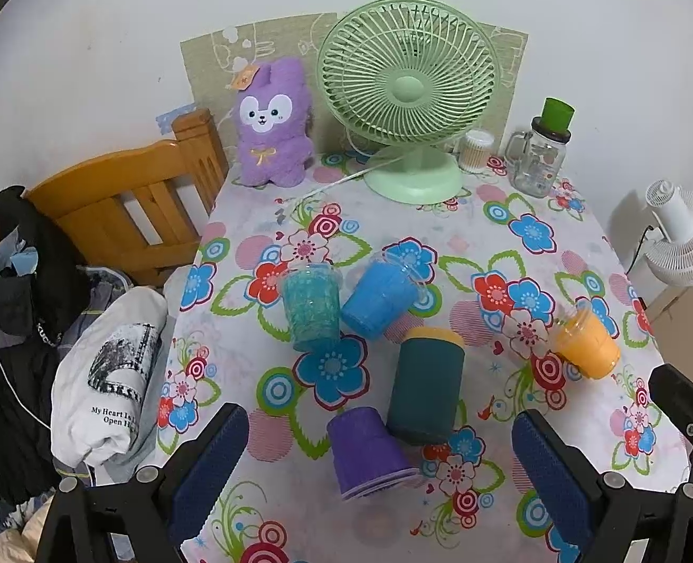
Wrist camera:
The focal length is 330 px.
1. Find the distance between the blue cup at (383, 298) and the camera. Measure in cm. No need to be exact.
34 cm
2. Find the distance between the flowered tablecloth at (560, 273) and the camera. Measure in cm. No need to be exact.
41 cm
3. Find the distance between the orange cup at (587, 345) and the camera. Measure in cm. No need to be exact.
28 cm
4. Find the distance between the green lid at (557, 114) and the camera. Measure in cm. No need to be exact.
39 cm
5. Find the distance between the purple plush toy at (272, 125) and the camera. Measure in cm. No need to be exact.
47 cm
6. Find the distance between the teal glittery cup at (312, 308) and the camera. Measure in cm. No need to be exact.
33 cm
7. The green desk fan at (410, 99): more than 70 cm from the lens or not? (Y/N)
N
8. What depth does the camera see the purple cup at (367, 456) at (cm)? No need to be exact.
24 cm
